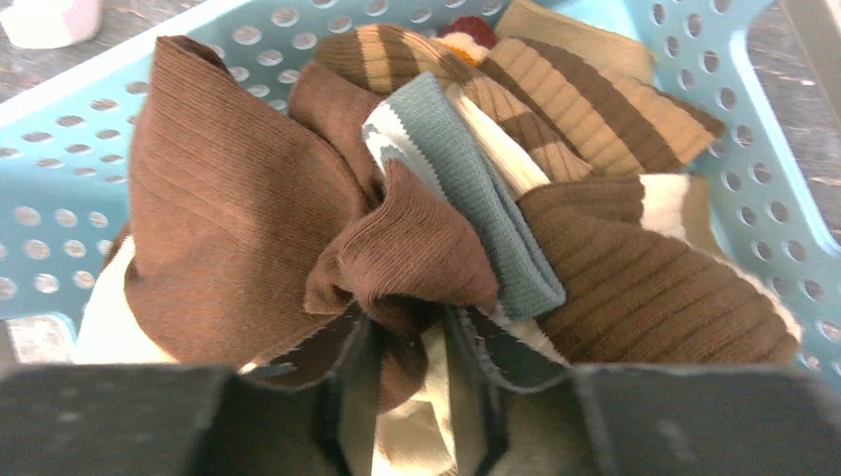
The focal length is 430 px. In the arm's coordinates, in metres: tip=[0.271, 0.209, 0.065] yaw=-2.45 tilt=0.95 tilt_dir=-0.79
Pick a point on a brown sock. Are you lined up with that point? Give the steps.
Brown sock: at (238, 198)
Spot straight below the gripper: (413, 287)
Offset right in the picture ~ -0.044 m
Offset up in the picture ~ 0.026 m
Picture right, in the arm's axes = (cos(yaw), sin(yaw)) = (cos(-2.45), sin(-2.45)) = (-0.770, -0.638)
Picture up, in the arm's axes = (-sin(yaw), cos(yaw)) = (0.638, -0.770)
Move = offset right * picture right + offset up * picture up = -0.044 * (-0.770, -0.638) + 0.026 * (0.638, -0.770) = (0.050, 0.008) m
New position = tip + move = (0.271, 0.209) + (0.050, 0.008) = (0.321, 0.217) m
Length of the move = sqrt(0.050**2 + 0.008**2) = 0.051 m
Lined up (within 0.02 m)? 0.051 >= 0.02, so no
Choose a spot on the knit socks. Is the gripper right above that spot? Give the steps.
Knit socks: at (298, 218)
Spot straight below the gripper: (413, 287)
Offset right in the picture ~ -0.030 m
Offset up in the picture ~ 0.021 m
Picture right, in the arm's axes = (cos(yaw), sin(yaw)) = (cos(-2.45), sin(-2.45)) = (-0.770, -0.638)
Picture up, in the arm's axes = (-sin(yaw), cos(yaw)) = (0.638, -0.770)
Move = offset right * picture right + offset up * picture up = -0.030 * (-0.770, -0.638) + 0.021 * (0.638, -0.770) = (0.036, 0.003) m
New position = tip + move = (0.271, 0.209) + (0.036, 0.003) = (0.307, 0.212) m
Length of the move = sqrt(0.036**2 + 0.003**2) = 0.036 m
Lined up (within 0.02 m)? 0.036 >= 0.02, so no
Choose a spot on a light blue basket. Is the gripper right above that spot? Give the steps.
Light blue basket: at (59, 129)
Spot straight below the gripper: (413, 287)
Offset right in the picture ~ -0.128 m
Offset up in the picture ~ 0.057 m
Picture right, in the arm's axes = (cos(yaw), sin(yaw)) = (cos(-2.45), sin(-2.45)) = (-0.770, -0.638)
Picture up, in the arm's axes = (-sin(yaw), cos(yaw)) = (0.638, -0.770)
Move = offset right * picture right + offset up * picture up = -0.128 * (-0.770, -0.638) + 0.057 * (0.638, -0.770) = (0.135, 0.038) m
New position = tip + move = (0.271, 0.209) + (0.135, 0.038) = (0.406, 0.247) m
Length of the move = sqrt(0.135**2 + 0.038**2) = 0.140 m
Lined up (within 0.02 m)? 0.140 >= 0.02, so no
